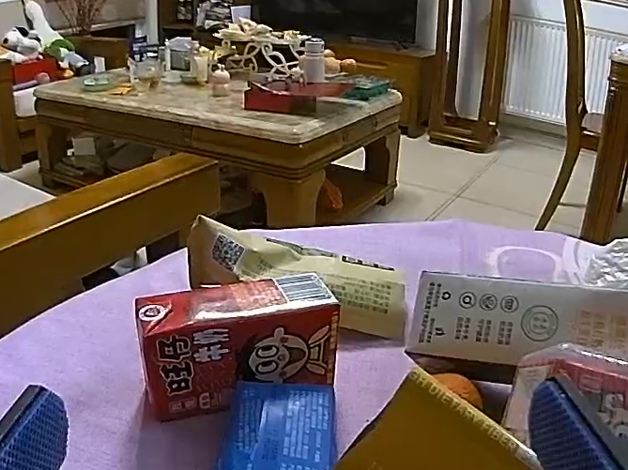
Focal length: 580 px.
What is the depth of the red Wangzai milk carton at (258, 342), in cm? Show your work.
Actual size: about 9.4 cm
Opposite edges: (142, 360), (338, 330)
Apparent size = sqrt((338 - 142)^2 + (360 - 330)^2) = 198 px
Depth = focal length * actual size / apparent size = 580 * 9.4 / 198 = 27.5 cm
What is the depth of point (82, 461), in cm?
24.0
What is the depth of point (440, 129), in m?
3.33
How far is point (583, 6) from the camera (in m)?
3.05
